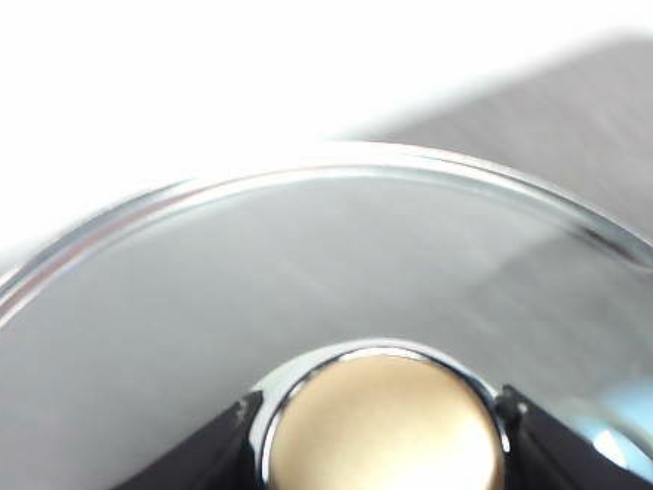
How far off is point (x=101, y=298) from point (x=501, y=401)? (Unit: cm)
59.9

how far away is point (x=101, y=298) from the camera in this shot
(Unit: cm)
66.6

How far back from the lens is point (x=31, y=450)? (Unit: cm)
52.9

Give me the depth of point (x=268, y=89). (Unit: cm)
77.1

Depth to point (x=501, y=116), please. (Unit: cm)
88.2

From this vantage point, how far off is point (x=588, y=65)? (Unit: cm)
97.4

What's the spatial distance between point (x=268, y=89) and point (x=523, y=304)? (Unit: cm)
37.6

